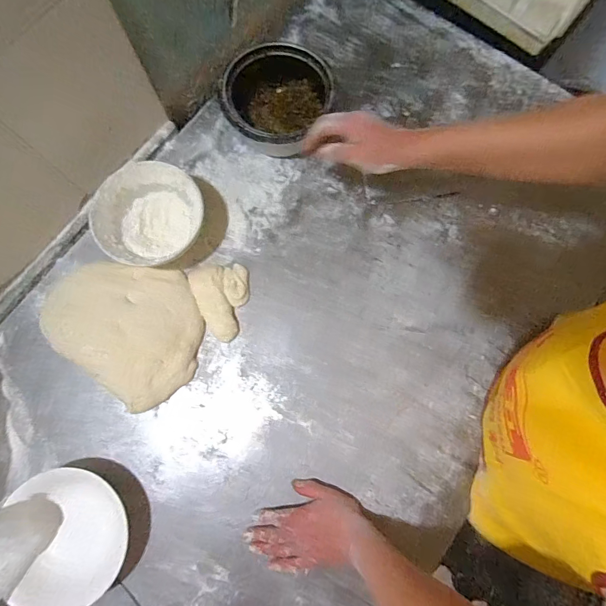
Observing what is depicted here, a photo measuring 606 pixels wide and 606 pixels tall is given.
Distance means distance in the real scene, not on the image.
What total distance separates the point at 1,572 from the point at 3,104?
2.028ft

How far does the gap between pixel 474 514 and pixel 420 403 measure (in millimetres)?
181

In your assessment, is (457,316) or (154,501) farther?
(457,316)

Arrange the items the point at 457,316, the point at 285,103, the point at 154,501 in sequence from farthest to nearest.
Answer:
the point at 285,103 > the point at 457,316 > the point at 154,501

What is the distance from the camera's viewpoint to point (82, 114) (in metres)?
0.53

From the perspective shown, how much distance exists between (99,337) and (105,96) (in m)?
0.36

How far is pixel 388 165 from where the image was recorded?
0.45 m

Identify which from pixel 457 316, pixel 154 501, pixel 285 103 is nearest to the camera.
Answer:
pixel 154 501

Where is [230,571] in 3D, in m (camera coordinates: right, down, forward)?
(-0.105, 0.390, 0.513)

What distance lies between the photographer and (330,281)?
1.983 ft

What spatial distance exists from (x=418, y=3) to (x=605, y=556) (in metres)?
0.92

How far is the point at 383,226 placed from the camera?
2.047 feet

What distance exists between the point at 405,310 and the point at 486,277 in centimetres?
15.5

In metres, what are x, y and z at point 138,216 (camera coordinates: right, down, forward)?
(-0.273, -0.143, 0.589)

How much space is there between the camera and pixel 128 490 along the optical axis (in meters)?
0.52

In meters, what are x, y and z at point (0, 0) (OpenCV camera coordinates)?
(-0.346, -0.346, 0.404)

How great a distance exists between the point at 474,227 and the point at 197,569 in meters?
0.70

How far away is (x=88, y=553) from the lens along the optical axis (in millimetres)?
495

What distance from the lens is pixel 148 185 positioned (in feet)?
1.91

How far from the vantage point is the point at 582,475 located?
267 mm

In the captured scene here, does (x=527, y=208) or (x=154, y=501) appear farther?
(x=527, y=208)

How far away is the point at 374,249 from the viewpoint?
2.018ft

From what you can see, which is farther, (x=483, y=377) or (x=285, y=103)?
(x=285, y=103)
